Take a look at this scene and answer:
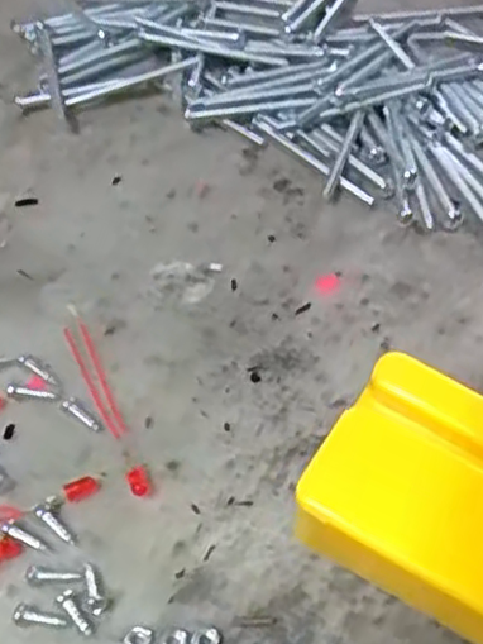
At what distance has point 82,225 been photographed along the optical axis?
29.2 cm

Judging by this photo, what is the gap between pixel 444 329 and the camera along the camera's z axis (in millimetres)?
259

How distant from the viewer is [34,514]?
0.225 metres

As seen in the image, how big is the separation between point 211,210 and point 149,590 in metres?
0.134

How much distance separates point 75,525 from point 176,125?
6.25 inches

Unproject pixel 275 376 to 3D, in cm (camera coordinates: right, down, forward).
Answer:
(1.0, 1.6, 25.2)

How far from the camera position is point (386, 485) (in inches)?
6.67

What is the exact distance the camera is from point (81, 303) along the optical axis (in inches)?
10.70

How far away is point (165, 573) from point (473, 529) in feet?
0.294

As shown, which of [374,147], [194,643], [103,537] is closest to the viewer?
[194,643]

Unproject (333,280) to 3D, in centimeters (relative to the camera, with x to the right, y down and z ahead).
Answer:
(3.0, -1.3, 27.3)

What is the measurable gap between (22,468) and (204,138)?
0.463 feet

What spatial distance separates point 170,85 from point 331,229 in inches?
3.60

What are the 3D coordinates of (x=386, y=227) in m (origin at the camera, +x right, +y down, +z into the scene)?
(0.048, -0.031, 0.284)

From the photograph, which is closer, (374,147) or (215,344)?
(215,344)

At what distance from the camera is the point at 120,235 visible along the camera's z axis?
11.35 inches

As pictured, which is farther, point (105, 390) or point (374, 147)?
point (374, 147)

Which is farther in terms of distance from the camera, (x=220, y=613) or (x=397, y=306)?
(x=397, y=306)

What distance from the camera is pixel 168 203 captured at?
296 mm

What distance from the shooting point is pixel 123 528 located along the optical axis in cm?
22.6

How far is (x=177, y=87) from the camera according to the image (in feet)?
1.069

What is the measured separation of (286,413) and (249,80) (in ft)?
0.462

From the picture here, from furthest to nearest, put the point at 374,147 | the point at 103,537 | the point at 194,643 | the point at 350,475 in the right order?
the point at 374,147
the point at 103,537
the point at 194,643
the point at 350,475
